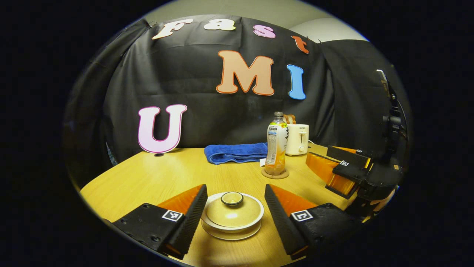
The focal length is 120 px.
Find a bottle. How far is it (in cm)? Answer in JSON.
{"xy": [277, 132], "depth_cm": 28.6}
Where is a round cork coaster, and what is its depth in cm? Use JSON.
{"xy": [285, 173], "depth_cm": 31.8}
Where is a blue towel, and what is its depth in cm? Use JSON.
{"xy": [242, 153], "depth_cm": 49.6}
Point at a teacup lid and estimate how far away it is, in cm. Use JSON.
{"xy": [231, 207], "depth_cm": 11.7}
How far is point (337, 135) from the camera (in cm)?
78.5
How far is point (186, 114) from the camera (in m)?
0.586
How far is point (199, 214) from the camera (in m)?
0.093
